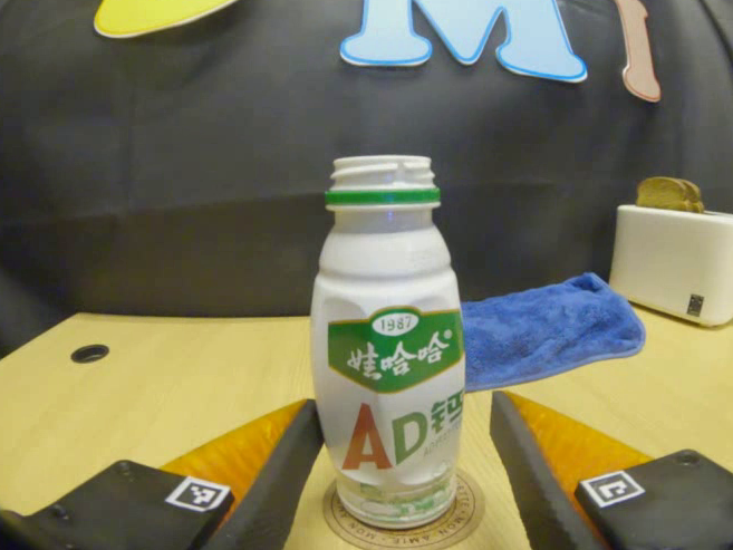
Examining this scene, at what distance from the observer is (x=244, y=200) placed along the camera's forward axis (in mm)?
428

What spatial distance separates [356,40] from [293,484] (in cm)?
49.1

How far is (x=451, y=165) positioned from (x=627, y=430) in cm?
39.7

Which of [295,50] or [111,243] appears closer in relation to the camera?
[295,50]

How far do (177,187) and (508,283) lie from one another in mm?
491

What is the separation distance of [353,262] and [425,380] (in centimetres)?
5.0

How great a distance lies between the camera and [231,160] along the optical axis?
0.407 meters

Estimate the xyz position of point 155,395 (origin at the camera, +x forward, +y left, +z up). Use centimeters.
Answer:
(29.9, 21.5, -14.0)

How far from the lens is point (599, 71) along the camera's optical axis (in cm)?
40.9

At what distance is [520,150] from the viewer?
17.29 inches

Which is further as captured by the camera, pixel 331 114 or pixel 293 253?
pixel 293 253

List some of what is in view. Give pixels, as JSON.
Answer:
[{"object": "coaster", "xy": [404, 540]}, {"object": "water bottle", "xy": [388, 343]}]

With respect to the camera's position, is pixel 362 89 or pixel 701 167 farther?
pixel 701 167

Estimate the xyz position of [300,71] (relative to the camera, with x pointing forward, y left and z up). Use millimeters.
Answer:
(377, 89, 282)

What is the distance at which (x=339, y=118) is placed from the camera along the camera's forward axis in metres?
0.403

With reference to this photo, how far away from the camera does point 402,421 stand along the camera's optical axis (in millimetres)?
116

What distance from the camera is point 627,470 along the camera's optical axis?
2.61 inches

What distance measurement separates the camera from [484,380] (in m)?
0.315
